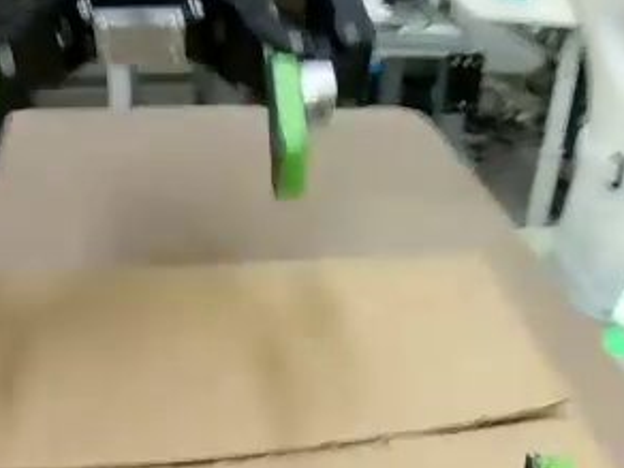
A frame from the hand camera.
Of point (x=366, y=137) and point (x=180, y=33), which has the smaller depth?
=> Point (x=180, y=33)
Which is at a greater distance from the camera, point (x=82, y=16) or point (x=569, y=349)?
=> Point (x=569, y=349)
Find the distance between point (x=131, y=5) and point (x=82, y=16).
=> 16 mm
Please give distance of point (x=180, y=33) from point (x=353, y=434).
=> 140 mm
